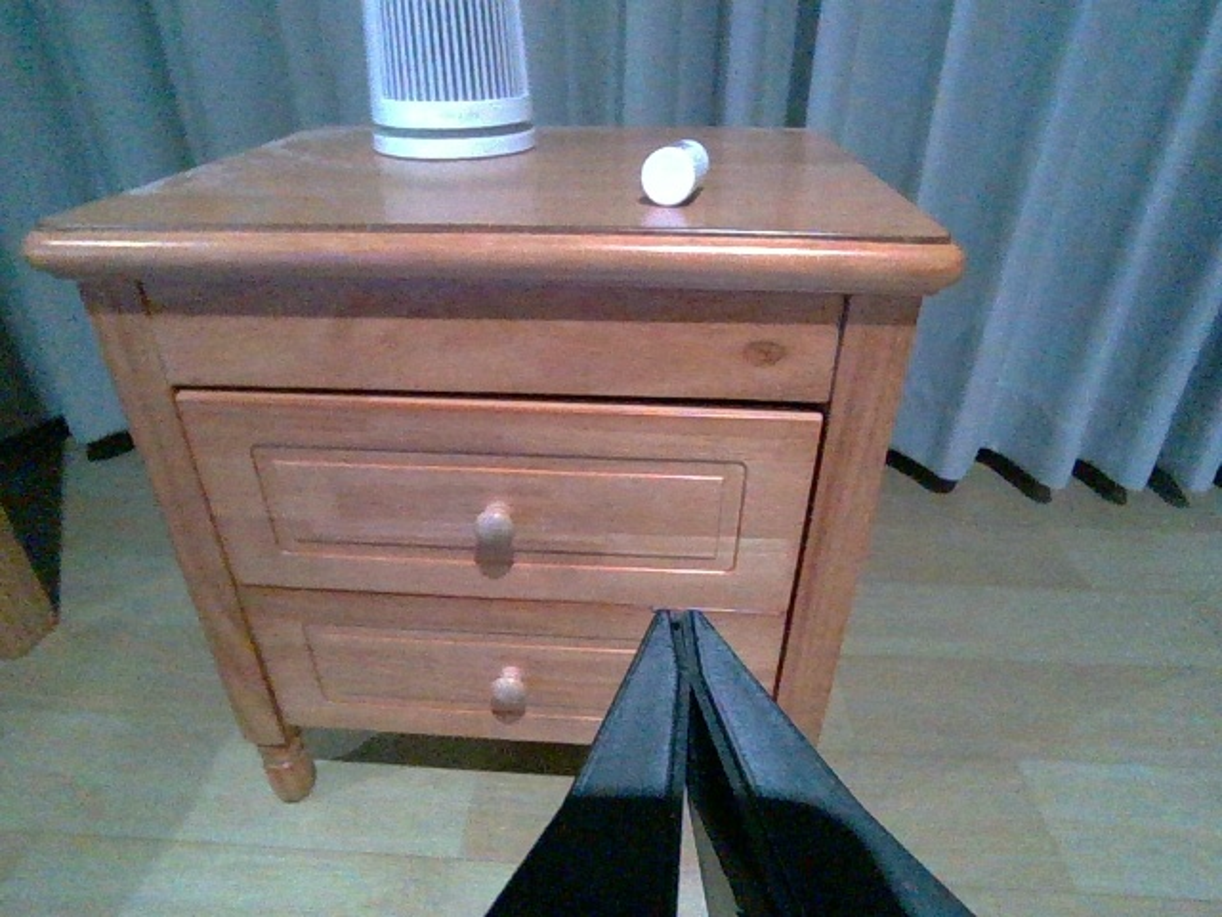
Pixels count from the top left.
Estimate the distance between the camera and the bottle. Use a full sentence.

The range from the camera to the bottle is 40.7 cm.

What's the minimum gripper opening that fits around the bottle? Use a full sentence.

From the image, the width of the bottle is estimated at 3.1 cm.

